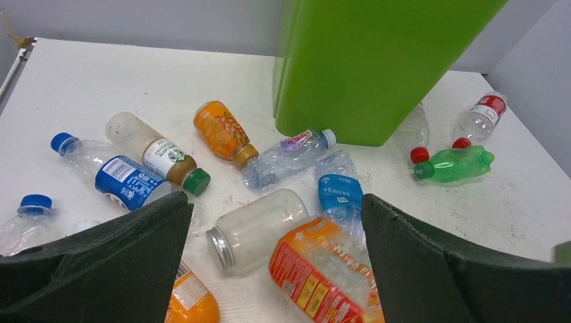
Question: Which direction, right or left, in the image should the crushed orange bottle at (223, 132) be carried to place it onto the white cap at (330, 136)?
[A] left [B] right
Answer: [B] right

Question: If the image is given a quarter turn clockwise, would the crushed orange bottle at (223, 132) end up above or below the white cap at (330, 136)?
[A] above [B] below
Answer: [A] above

